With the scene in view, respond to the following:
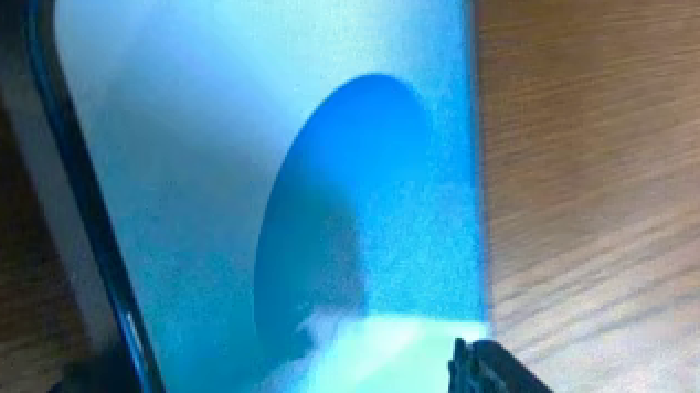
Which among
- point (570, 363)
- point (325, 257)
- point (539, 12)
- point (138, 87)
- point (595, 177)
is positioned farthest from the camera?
point (570, 363)

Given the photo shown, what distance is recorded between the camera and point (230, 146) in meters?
0.085

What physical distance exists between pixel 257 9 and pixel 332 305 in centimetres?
4.5

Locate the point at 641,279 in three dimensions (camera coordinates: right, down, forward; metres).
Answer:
(0.081, 0.022, 0.205)

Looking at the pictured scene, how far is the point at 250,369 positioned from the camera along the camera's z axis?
96 mm

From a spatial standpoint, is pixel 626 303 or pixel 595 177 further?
pixel 626 303

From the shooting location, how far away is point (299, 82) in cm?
8.9

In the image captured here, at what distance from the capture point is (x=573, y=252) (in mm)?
177

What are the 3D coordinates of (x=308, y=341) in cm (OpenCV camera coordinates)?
(-0.6, 2.0, 10.3)

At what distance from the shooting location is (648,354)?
0.224 meters

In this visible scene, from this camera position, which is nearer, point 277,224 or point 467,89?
point 277,224

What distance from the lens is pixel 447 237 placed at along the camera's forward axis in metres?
0.123

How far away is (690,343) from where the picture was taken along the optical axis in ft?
0.800

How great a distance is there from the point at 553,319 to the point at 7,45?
0.472ft

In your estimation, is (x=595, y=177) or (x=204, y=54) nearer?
(x=204, y=54)

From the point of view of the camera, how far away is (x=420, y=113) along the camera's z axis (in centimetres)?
10.9

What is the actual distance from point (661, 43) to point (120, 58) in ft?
0.469

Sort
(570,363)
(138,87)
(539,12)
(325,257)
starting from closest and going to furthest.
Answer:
(138,87), (325,257), (539,12), (570,363)

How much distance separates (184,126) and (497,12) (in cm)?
7.4

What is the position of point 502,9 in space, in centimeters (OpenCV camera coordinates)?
(2.8, -3.5, 13.2)

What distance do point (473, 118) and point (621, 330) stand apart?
4.31 inches

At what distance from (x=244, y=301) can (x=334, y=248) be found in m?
0.016

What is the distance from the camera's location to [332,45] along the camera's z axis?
3.58 inches
